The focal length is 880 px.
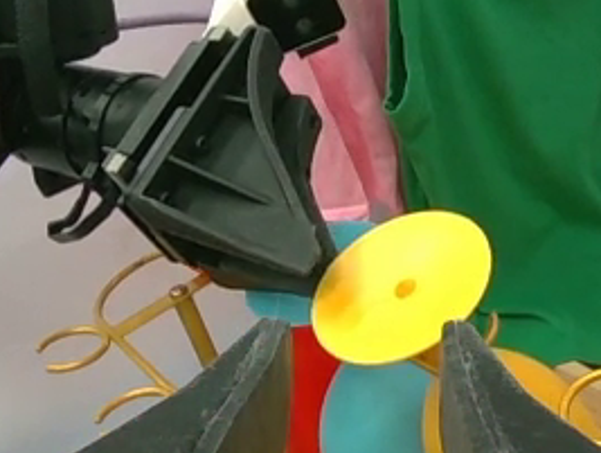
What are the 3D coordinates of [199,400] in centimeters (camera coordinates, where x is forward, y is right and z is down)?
(10.8, -1.2, 2.1)

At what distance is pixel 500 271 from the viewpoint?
0.820 metres

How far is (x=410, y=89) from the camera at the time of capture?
0.684 m

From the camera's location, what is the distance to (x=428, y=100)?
0.698 meters

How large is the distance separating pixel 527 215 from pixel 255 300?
48.5 cm

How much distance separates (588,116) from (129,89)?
506mm

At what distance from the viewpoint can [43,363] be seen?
0.933 metres

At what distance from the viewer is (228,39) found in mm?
400

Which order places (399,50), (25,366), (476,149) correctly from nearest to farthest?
(399,50) < (476,149) < (25,366)

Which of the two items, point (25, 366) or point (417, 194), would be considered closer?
point (417, 194)

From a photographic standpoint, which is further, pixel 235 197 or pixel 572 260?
pixel 572 260

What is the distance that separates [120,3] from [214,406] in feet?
2.631

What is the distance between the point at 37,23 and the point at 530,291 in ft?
1.825

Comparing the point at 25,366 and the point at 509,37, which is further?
the point at 25,366

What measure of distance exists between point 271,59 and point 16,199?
53.9cm

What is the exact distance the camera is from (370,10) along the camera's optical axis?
0.730 meters

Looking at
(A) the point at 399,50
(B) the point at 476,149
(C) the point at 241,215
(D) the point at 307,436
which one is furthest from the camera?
(B) the point at 476,149

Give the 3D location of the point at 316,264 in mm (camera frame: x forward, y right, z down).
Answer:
(344, 7, 15)

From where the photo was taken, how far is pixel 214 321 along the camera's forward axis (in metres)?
1.006

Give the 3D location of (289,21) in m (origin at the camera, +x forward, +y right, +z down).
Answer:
(0.431, -0.005, -0.100)

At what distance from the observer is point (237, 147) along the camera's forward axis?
0.380m

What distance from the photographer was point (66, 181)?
0.463 metres

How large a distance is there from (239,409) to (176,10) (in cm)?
82.0
